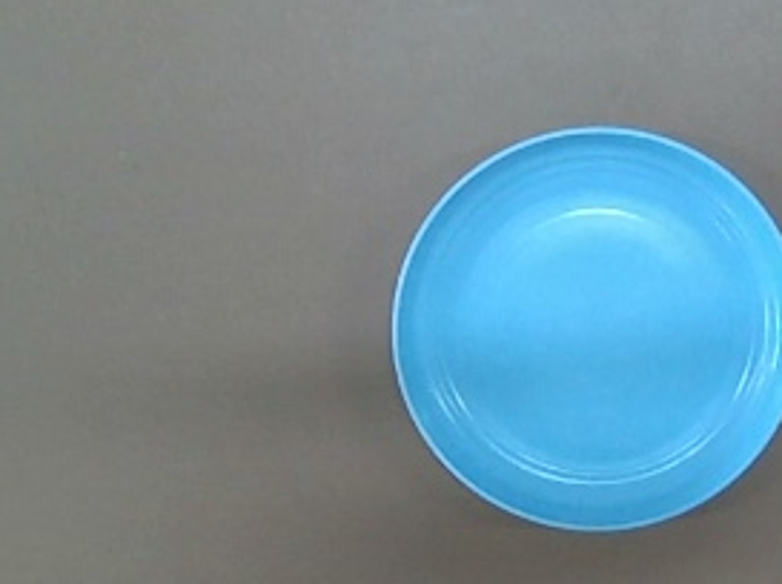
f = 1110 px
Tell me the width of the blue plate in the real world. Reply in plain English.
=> About 19.7 cm across.
